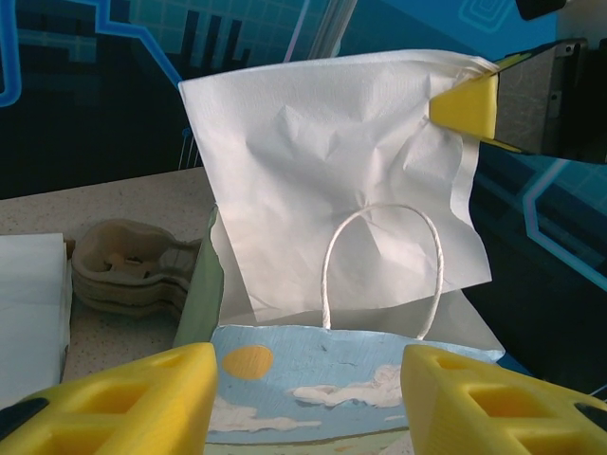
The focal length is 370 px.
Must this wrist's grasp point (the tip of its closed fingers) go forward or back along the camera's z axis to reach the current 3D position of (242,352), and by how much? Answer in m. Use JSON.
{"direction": "forward", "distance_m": 0.114}

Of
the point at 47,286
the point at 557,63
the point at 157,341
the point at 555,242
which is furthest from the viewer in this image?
the point at 555,242

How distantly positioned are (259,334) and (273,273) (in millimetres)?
58

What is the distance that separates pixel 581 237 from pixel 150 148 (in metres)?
0.744

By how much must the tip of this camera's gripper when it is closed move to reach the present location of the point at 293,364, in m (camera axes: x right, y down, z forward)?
(-0.007, 0.049, 0.129)

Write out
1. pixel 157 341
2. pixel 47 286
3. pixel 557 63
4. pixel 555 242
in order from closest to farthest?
1. pixel 557 63
2. pixel 47 286
3. pixel 157 341
4. pixel 555 242

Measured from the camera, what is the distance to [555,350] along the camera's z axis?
0.654m

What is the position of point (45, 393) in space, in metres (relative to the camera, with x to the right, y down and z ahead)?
(-0.046, 0.030, 0.065)

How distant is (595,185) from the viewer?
1.842 ft

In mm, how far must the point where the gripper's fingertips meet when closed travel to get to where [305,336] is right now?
124

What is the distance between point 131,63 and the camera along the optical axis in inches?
21.21

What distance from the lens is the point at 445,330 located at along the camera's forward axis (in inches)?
10.89

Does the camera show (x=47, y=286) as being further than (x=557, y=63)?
Yes

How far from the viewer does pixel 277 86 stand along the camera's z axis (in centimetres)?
22.2

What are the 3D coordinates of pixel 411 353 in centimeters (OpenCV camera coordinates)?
(2.5, 2.9, 8.5)

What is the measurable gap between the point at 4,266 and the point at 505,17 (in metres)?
0.774

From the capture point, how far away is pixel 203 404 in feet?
0.276

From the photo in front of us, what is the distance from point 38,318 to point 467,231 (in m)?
0.416

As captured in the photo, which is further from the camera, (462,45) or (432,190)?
(462,45)

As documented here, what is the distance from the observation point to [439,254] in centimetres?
24.6

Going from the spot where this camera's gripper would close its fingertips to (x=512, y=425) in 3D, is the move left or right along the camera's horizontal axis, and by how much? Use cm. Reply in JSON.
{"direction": "right", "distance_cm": 3.1}

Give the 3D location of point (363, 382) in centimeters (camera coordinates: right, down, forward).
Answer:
(4.0, 10.4, 24.6)

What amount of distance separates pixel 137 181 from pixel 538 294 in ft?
2.450

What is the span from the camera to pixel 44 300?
394 millimetres

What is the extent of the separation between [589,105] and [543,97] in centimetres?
2.5

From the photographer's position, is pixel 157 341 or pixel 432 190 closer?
pixel 432 190

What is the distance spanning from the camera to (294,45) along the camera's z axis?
74.3 cm
